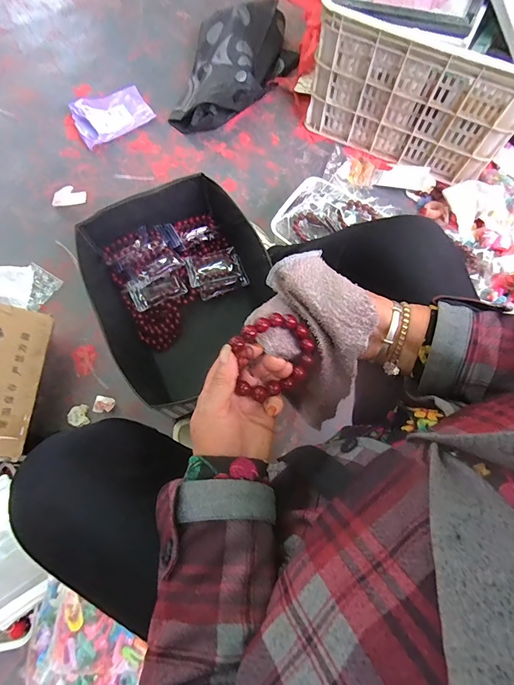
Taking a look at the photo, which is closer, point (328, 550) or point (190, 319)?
point (328, 550)

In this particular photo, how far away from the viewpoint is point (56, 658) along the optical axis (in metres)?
0.47

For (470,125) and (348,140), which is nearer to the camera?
(470,125)

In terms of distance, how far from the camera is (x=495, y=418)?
0.778 ft

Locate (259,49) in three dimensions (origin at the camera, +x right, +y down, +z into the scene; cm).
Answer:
(0.7, -83.7, 104.0)

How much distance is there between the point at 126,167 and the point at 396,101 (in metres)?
0.70

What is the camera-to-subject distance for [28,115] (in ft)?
3.41

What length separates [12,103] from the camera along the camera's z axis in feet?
3.46

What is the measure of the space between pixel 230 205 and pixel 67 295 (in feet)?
1.47

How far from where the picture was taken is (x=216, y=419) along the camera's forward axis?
0.990 ft

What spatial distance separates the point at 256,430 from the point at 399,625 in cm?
19.6

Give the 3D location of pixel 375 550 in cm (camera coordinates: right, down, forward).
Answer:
(6.5, 11.4, 20.0)

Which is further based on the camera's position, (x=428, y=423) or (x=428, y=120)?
(x=428, y=120)

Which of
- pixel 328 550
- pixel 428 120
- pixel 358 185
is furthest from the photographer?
pixel 358 185

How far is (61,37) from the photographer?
114.6 cm

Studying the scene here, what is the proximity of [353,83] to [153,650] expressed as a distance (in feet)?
3.52

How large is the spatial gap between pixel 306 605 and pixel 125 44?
1.50 m

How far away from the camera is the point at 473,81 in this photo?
2.448ft

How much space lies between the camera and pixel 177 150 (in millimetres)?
1011

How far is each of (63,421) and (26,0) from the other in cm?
140.3

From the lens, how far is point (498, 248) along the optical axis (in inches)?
35.06

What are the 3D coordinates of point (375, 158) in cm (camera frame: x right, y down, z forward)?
(32.4, -50.2, 99.3)

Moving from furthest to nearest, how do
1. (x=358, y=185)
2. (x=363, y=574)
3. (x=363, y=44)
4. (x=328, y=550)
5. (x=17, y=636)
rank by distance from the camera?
(x=358, y=185) → (x=363, y=44) → (x=17, y=636) → (x=328, y=550) → (x=363, y=574)
